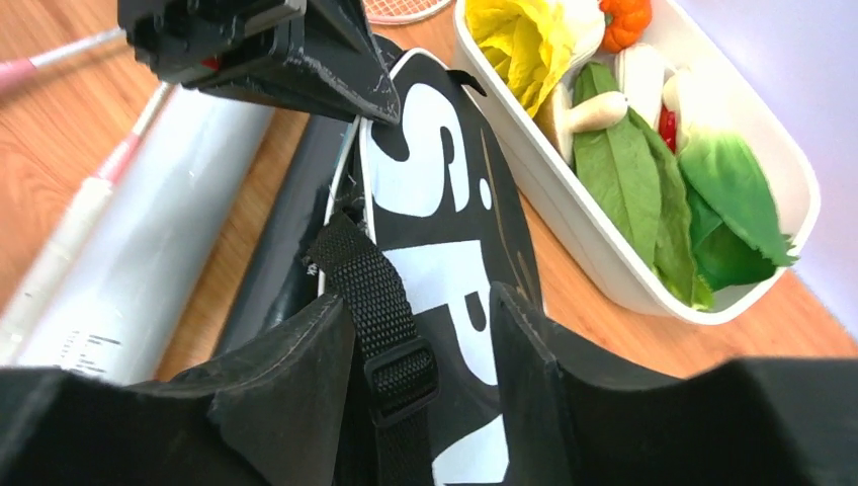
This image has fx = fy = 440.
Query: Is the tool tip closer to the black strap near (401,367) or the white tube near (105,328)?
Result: The black strap.
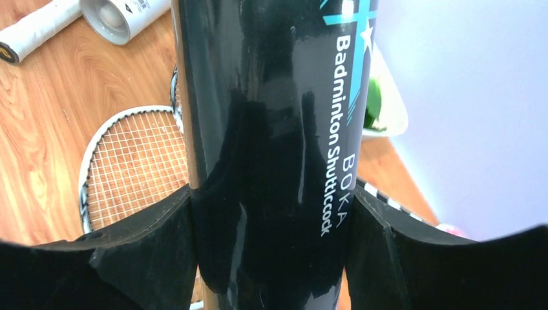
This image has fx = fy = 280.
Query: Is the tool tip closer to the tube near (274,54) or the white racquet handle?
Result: The tube.
